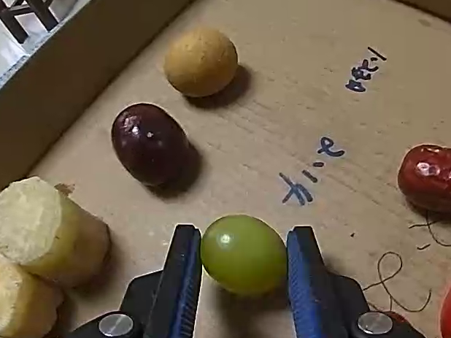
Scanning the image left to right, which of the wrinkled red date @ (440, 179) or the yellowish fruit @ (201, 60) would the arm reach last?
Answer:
the wrinkled red date
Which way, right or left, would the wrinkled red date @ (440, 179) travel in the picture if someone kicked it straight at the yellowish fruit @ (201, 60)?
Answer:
left
